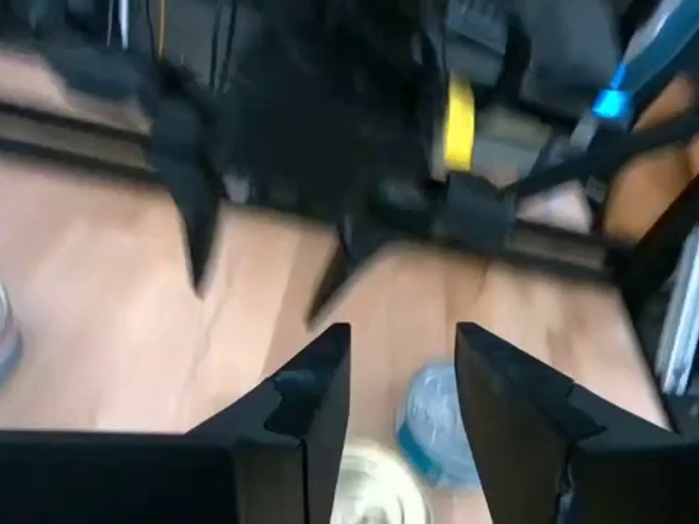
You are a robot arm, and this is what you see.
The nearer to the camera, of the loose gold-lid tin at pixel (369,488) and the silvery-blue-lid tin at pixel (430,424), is the loose gold-lid tin.
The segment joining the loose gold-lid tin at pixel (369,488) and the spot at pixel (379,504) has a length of 1cm.
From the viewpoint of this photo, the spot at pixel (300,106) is 13cm away.
